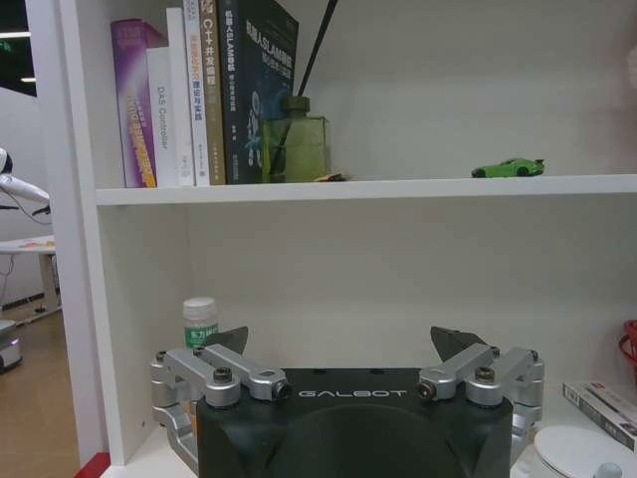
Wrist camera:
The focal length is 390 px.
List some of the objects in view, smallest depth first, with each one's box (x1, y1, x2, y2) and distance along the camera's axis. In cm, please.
- green toy car: [472, 158, 544, 178], 45.7 cm
- white book: [183, 0, 211, 186], 46.2 cm
- white book: [146, 47, 179, 187], 46.8 cm
- brown book: [200, 0, 226, 185], 46.9 cm
- purple book: [111, 19, 167, 187], 46.9 cm
- white book: [166, 8, 195, 186], 47.6 cm
- white round container: [183, 297, 218, 349], 47.8 cm
- white round container: [512, 426, 637, 478], 49.4 cm
- dark blue book: [219, 0, 299, 184], 50.9 cm
- green glass bottle: [263, 97, 329, 183], 52.3 cm
- white box: [562, 381, 637, 452], 52.9 cm

